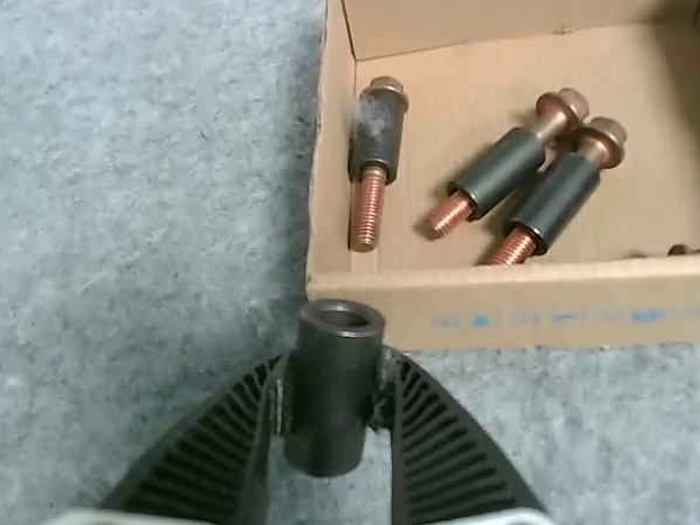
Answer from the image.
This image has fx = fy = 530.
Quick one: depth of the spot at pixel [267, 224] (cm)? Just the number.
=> 20.9
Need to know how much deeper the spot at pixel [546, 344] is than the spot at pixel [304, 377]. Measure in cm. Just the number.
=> 4.6
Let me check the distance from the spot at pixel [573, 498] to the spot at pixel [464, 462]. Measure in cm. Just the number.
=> 7.7
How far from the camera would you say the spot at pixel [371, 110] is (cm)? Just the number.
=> 19.7
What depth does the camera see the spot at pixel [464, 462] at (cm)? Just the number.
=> 8.9
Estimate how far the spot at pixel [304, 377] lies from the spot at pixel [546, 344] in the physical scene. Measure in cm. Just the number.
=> 8.4
